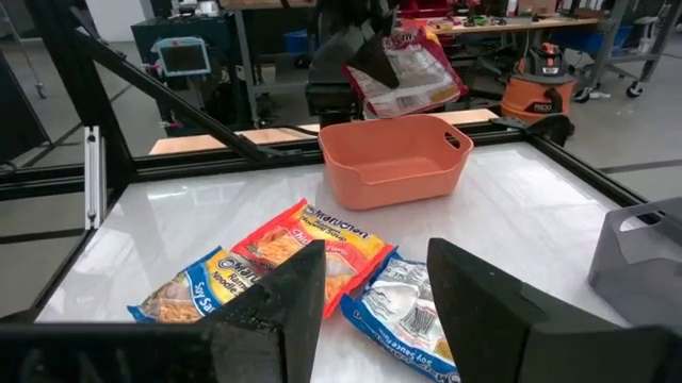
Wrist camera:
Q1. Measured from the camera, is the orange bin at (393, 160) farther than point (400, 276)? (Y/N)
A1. Y

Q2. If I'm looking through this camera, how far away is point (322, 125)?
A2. Looks like 57.9 centimeters.

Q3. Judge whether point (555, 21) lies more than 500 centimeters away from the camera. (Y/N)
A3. N

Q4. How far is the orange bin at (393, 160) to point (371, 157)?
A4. approx 3.9 centimeters

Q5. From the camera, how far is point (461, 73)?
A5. 277.0 centimeters, roughly.

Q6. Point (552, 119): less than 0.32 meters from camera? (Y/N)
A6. N

